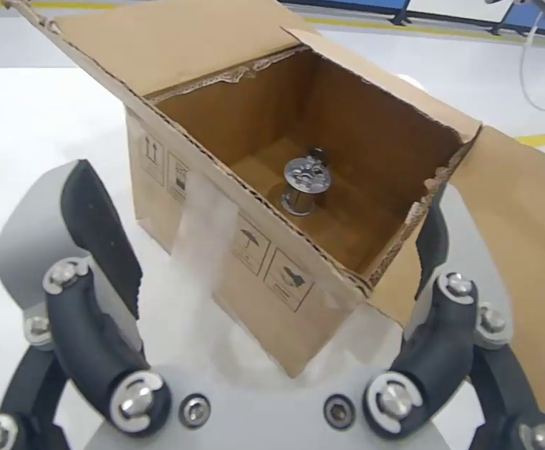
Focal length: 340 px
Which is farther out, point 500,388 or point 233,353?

point 233,353

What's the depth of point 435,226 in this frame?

about 4.1 inches

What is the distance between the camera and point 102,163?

about 17.0 inches

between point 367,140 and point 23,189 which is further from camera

point 367,140

